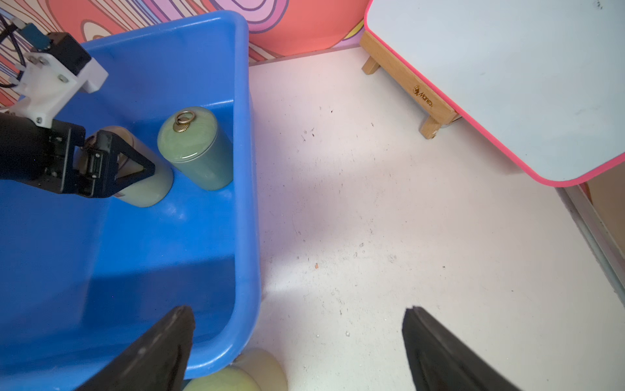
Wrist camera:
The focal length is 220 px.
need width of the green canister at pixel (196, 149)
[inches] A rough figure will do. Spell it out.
Three inches.

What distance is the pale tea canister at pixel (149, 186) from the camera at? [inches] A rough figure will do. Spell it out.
Thirteen inches.

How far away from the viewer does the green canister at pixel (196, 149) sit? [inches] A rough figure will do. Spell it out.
Eleven inches.

